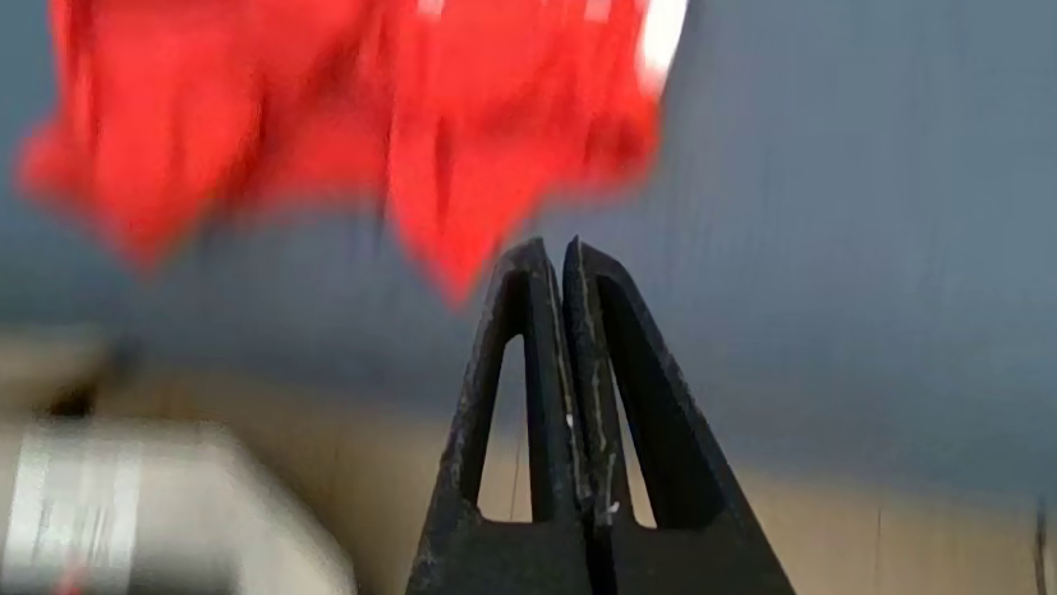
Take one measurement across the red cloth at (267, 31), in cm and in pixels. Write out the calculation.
Real size: about 25.0 cm
Edges: (50, 8), (635, 71)
Apparent size = sqrt((635 - 50)^2 + (71 - 8)^2) = 588 px
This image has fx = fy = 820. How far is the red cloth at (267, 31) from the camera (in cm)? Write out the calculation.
Distance = focal length * real size / apparent size = 820 * 25.0 / 588 = 34.9 cm
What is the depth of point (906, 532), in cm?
87.1
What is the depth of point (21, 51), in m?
0.366
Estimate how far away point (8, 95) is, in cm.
36.5
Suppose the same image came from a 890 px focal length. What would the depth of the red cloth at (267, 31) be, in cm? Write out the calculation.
Distance = focal length * real size / apparent size = 890 * 25.0 / 588 = 37.8 cm
